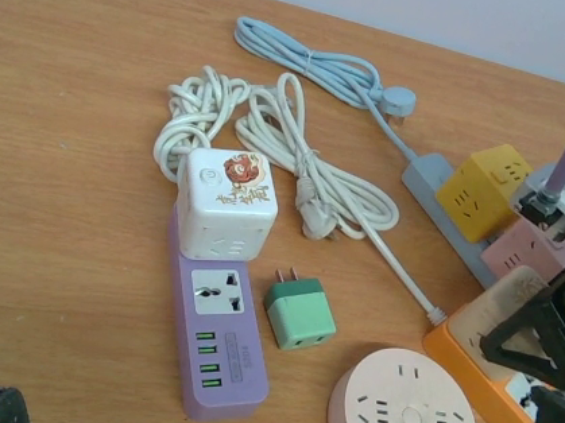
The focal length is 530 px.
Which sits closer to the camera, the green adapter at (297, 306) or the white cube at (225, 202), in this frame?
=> The white cube.
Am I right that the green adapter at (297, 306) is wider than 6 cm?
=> No.
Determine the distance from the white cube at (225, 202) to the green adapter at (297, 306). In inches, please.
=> 3.9 in.
